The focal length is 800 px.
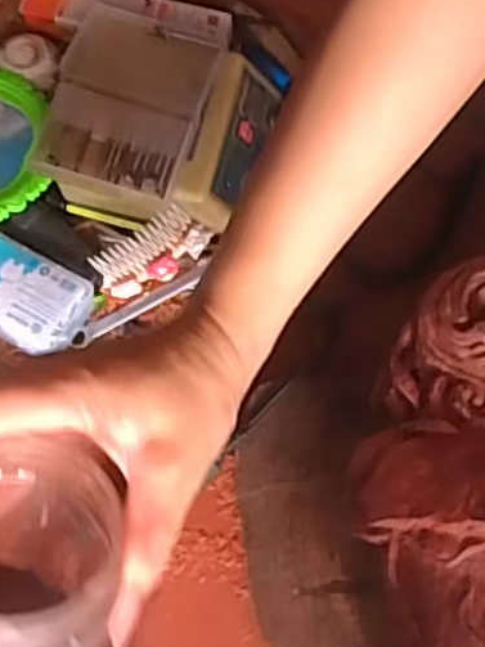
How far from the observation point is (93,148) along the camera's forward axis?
498 millimetres

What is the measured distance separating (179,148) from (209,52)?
2.87 inches

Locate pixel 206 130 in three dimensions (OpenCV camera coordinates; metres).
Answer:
(-0.023, -0.125, 0.507)

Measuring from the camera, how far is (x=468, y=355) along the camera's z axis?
33.0 cm

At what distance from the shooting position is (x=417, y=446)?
1.063 ft

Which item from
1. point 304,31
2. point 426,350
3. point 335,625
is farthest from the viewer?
point 304,31

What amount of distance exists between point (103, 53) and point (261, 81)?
0.369ft

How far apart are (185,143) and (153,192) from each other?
39 mm

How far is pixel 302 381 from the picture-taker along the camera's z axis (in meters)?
0.504

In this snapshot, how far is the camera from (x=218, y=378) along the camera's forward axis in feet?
1.016

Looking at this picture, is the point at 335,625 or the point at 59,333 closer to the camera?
the point at 335,625

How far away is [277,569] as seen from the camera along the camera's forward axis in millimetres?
505

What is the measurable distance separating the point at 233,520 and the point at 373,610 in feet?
0.350

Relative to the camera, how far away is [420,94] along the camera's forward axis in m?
0.319

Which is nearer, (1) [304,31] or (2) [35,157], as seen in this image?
(2) [35,157]

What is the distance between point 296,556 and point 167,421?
0.778ft

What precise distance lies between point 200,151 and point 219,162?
0.015m

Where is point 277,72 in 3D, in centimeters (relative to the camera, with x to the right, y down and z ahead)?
(2.6, -18.5, 57.5)

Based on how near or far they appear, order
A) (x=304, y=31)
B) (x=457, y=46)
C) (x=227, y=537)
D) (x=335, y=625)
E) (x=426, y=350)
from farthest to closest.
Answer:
(x=304, y=31)
(x=227, y=537)
(x=335, y=625)
(x=426, y=350)
(x=457, y=46)

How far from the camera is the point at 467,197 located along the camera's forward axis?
0.564 meters

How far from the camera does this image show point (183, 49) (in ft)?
1.685

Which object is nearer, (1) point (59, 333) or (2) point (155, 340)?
(2) point (155, 340)

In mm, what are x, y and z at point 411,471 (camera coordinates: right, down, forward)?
(65, 56, 317)
